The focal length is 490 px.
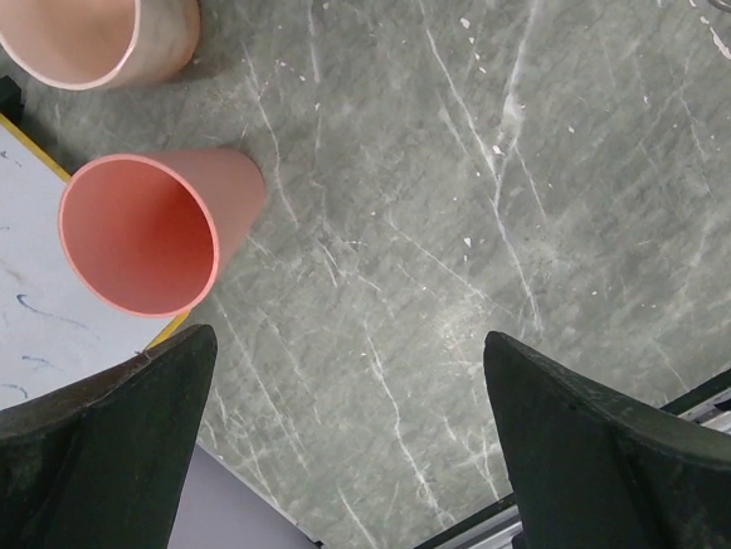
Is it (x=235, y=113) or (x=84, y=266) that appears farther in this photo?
(x=235, y=113)

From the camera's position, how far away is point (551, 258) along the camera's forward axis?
36.1 cm

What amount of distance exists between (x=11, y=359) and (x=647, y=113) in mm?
456

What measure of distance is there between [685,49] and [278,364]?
363 mm

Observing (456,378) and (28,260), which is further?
(456,378)

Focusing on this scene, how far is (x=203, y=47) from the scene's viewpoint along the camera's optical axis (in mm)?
330

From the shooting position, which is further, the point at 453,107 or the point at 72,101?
the point at 72,101

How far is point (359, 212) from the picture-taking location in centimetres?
36.2

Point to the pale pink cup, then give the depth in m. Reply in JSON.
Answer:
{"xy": [83, 20], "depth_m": 0.304}

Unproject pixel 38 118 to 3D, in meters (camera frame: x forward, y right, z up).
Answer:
(0.360, -0.246, 0.117)

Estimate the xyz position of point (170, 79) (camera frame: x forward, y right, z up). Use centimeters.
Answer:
(34.0, -13.7, 13.6)

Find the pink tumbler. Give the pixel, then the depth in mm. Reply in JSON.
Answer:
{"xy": [152, 228], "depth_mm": 319}

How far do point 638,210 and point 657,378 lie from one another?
0.458 ft

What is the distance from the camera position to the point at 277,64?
33.0 cm

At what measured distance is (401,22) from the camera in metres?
0.313

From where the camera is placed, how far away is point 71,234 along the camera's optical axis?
25.4cm

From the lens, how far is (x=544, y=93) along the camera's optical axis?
1.052ft

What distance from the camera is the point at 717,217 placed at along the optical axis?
1.111ft

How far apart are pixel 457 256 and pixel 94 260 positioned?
0.240 metres

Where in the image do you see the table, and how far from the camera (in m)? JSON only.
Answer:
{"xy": [479, 197], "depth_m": 0.350}
